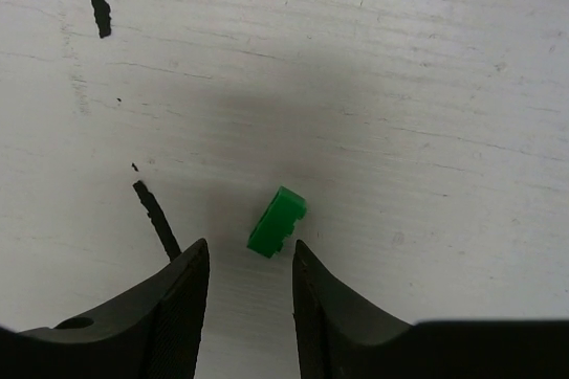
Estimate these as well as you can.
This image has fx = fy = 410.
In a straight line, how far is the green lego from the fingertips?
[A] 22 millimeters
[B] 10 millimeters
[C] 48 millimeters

A

